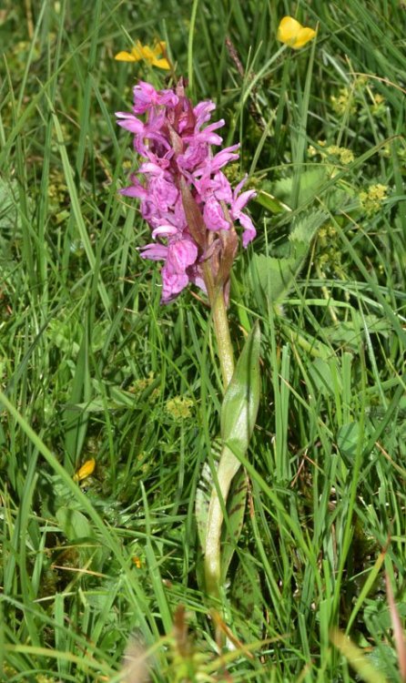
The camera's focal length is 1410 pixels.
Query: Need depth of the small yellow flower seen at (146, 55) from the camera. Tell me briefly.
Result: Estimated at 54.0 cm.
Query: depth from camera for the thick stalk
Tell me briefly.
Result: Maybe 39.7 cm.
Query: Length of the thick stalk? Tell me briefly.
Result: Looks like 9.4 cm.
